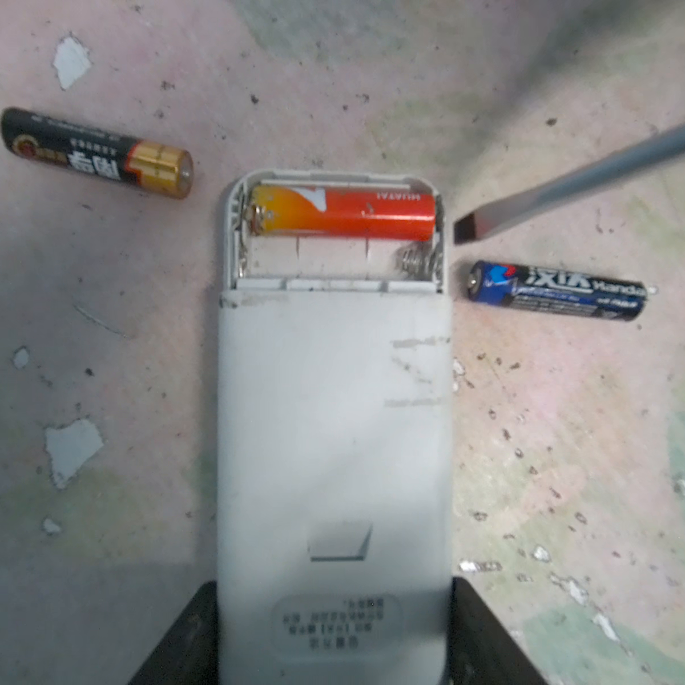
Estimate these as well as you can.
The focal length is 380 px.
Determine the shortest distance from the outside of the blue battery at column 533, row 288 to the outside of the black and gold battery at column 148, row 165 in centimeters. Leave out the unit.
7.3
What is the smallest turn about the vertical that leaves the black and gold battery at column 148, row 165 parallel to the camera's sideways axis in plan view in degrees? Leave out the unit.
12
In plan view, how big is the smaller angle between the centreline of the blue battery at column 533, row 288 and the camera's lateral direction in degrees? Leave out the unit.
5
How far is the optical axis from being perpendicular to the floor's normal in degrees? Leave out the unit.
83
